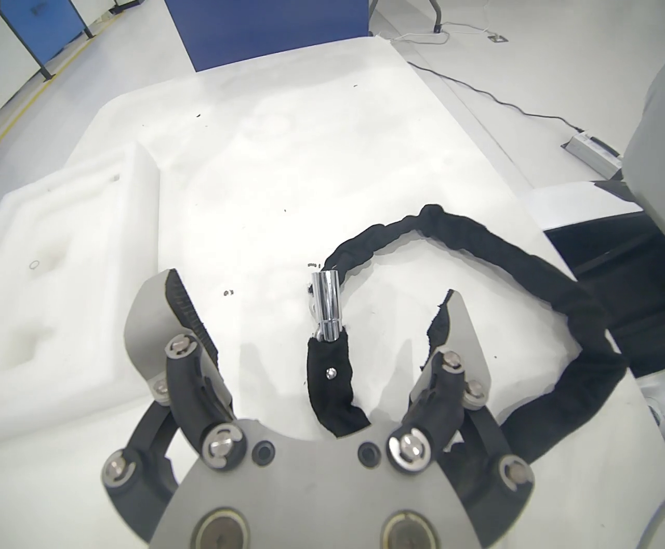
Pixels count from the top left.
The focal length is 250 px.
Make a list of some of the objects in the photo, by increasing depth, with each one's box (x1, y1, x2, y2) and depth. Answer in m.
white foam block: [0, 144, 159, 438], 0.237 m
blue cabinet: [166, 0, 369, 71], 0.488 m

